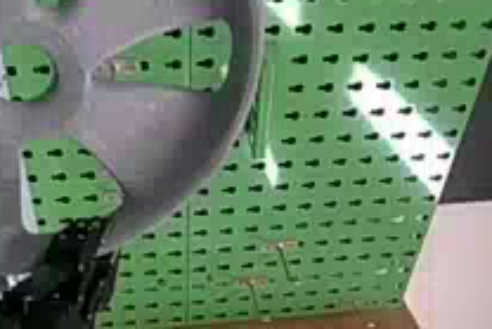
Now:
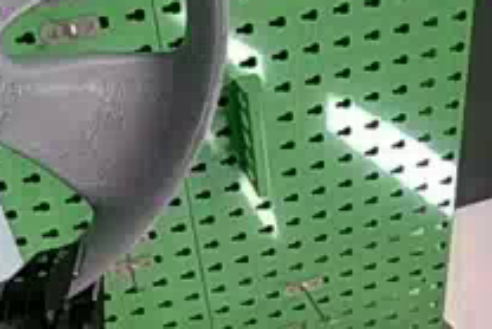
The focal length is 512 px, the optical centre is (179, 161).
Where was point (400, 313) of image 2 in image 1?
[363, 288]
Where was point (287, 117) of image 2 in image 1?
[297, 88]
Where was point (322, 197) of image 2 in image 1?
[315, 169]
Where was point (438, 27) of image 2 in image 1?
[465, 31]
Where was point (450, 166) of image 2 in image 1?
[443, 165]
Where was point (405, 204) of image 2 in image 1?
[392, 192]
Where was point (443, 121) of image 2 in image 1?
[446, 122]
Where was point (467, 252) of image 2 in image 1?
[441, 245]
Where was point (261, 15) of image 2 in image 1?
out of view
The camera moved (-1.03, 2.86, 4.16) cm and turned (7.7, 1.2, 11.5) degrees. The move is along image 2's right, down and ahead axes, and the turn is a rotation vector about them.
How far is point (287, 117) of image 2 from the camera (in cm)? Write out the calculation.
In image 1: (297, 88)
Lens distortion: small
Without the rotation = (297, 88) rotated by (-7.7, -1.2, -11.5) degrees = (275, 136)
Shift in y = 136 − 117 = 19 px
Pixels from centre = 136 − 161 = -25 px
Depth = (focal length × move down − pixels from centre × move ahead) ÷ shift = (512 × 2.86 − (-25) × 4.16) ÷ 19 = (1464.32 − (-104)) ÷ 19 = 1568.32 ÷ 19 = 82.5 cm
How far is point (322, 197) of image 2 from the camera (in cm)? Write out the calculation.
In image 1: (315, 169)
Lens distortion: small
Without the rotation = (315, 169) rotated by (-7.7, -1.2, -11.5) degrees = (310, 211)
Shift in y = 211 − 197 = 14 px
Pixels from centre = 211 − 161 = 50 px
Depth = (focal length × move down − pixels from centre × move ahead) ÷ shift = (512 × 2.86 − 50 × 4.16) ÷ 14 = (1464.32 − 208) ÷ 14 = 1256.32 ÷ 14 = 89.7 cm
